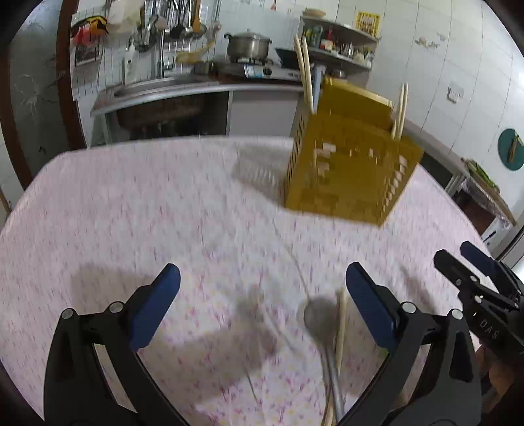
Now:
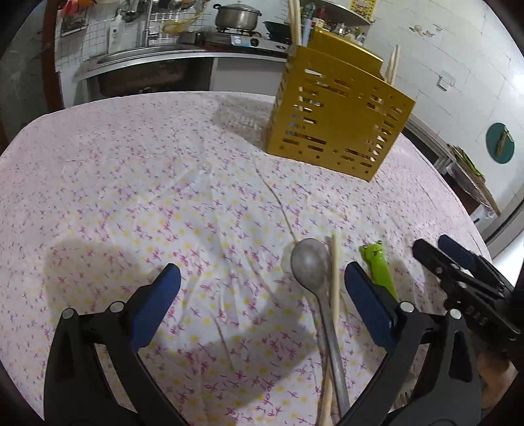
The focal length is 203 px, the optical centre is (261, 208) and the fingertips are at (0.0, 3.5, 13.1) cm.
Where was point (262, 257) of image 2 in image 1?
[280, 313]
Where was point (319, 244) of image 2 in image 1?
[328, 299]
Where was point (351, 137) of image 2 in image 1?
[362, 189]
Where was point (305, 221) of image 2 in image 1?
[318, 277]
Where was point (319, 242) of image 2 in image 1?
[329, 297]
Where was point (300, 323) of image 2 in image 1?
[309, 364]
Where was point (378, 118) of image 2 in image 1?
[387, 171]
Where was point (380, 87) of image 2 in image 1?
[388, 142]
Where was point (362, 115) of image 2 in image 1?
[372, 170]
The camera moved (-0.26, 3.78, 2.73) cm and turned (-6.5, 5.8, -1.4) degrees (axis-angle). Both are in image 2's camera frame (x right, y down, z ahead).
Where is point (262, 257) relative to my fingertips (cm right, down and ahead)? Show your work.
In image 1: (280, 313)
Lens distortion: too large to triangulate
Depth ~ 14.4 cm
Right of the camera = (x - centre x) * depth / focal length = (262 - 261) * 14.4 / 203 = 0.1 cm
Down from the camera = (y - centre y) * depth / focal length = (257 - 208) * 14.4 / 203 = 3.5 cm
From the fingertips = (right, down, depth) - fingertips = (0.1, 3.5, 14.4) - (0.0, 3.5, 13.1) = (0.1, 0.0, 1.3) cm
If I closed now, would that point be between the fingertips? maybe
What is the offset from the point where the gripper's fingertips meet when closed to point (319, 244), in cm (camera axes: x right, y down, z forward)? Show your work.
In image 1: (328, 299)
Lens distortion: too large to triangulate
Depth ~ 15.0 cm
Right of the camera = (x - centre x) * depth / focal length = (319 - 261) * 15.0 / 203 = 4.3 cm
Down from the camera = (y - centre y) * depth / focal length = (244 - 208) * 15.0 / 203 = 2.7 cm
From the fingertips = (right, down, depth) - fingertips = (4.3, 2.7, 15.0) - (0.0, 3.5, 13.1) = (4.3, -0.8, 1.9) cm
If I closed now, would that point be between the fingertips? no
